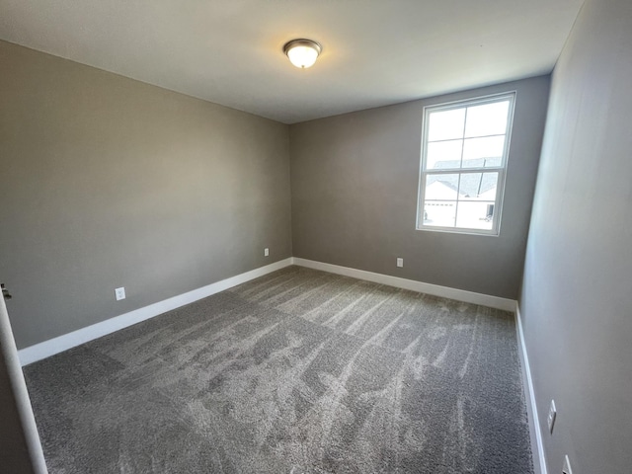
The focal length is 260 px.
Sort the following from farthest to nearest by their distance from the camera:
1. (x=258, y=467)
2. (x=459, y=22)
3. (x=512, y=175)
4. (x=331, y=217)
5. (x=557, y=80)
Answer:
1. (x=331, y=217)
2. (x=512, y=175)
3. (x=557, y=80)
4. (x=459, y=22)
5. (x=258, y=467)

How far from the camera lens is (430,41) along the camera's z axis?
6.24 feet

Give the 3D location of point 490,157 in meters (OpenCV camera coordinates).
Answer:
(1.95, -0.89, 2.86)

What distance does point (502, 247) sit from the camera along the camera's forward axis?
113 inches

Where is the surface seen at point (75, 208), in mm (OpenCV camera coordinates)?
(-2125, -249, 2264)

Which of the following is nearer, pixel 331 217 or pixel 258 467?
pixel 258 467

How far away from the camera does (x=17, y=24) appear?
166cm

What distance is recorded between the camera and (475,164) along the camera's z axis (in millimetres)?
2951

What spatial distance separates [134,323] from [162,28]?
2.66 metres

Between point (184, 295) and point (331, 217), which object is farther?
point (331, 217)

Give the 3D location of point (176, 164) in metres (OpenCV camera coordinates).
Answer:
(-1.59, -0.83, 2.92)

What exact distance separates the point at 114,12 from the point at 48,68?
1.03 meters

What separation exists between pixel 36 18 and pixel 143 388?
2.52 metres

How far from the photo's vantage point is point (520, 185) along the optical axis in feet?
8.83

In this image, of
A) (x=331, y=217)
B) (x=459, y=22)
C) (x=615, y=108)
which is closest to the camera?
(x=615, y=108)

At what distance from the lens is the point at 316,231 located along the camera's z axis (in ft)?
14.3

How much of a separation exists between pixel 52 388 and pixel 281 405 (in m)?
1.66

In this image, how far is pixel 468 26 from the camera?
1.72 metres

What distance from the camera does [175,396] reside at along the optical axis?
5.75 feet

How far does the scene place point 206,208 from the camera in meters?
3.29

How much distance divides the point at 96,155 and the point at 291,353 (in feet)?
8.24

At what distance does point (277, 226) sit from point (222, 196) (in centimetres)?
118

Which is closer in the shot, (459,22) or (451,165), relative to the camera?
(459,22)
